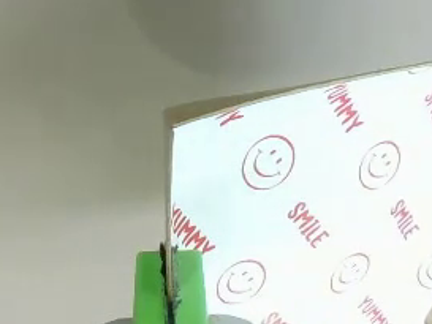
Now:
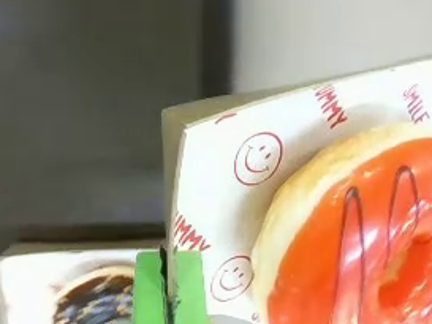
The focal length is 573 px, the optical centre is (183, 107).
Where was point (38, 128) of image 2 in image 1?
out of view
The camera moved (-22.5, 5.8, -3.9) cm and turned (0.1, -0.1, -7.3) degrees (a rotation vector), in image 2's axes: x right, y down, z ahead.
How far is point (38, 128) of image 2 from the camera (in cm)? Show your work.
Same point in image 1: out of view, so can't triangulate
Depth by eye ≈ 36.0 cm
